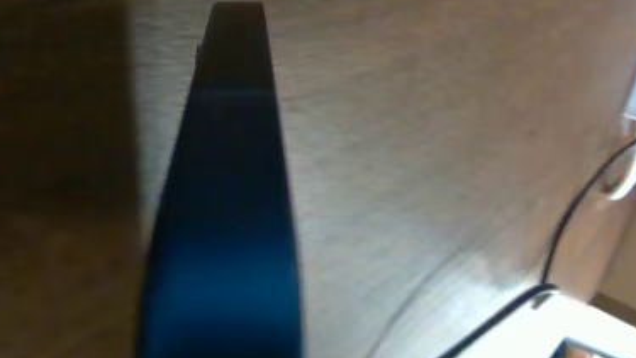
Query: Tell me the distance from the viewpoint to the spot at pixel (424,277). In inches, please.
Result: Estimated at 9.4 in.
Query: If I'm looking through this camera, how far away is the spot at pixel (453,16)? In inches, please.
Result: Somewhere near 6.8 in.
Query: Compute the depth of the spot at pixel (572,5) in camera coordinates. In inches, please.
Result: The camera is 10.0 in from the spot at pixel (572,5).
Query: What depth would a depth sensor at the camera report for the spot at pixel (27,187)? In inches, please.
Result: 3.2 in, roughly.
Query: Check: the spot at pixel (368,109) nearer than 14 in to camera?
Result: Yes.
